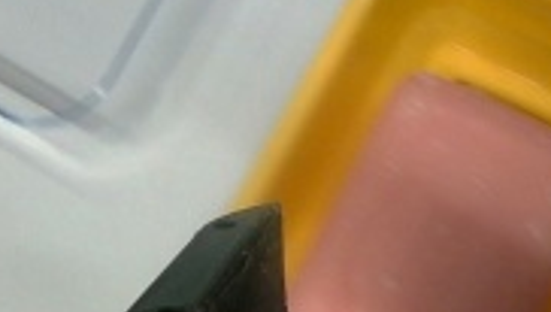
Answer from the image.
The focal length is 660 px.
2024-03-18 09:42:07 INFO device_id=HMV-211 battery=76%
(1) Which one is more distant from the lens: the point at x=455, y=255 or point x=80, y=4?
Solution: The farther one is point x=80, y=4.
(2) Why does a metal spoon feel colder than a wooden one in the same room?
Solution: Metal conducts heat away from your hand faster than wood does.
(3) Point x=216, y=59 or point x=310, y=219: which one is farther away from the camera?
Solution: Point x=216, y=59 lies farther out.
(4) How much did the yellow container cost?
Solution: Can't tell from the photo
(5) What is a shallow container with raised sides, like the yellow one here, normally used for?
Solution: Holding or carrying things
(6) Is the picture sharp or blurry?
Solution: The picture is quite blurry, with soft edges on most things.
(7) Compare the depth of point x=216, y=149 and point x=325, y=104. Which is farther?
Solution: I'd go with point x=216, y=149.
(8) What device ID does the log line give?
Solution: HMV-211
(9) which is deeper point x=395, y=46 or point x=158, y=37
Solution: Farther: point x=158, y=37
